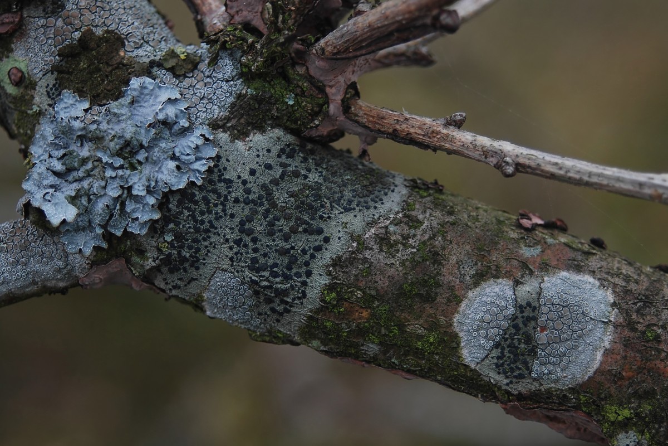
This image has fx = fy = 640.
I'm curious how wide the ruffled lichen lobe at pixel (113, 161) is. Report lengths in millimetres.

21

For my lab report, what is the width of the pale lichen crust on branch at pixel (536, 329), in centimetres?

1.8

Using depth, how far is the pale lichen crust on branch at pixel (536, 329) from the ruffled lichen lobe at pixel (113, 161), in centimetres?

5.3

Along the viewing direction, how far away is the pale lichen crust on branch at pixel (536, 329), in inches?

3.0

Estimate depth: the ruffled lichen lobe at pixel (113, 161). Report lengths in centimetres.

7.5

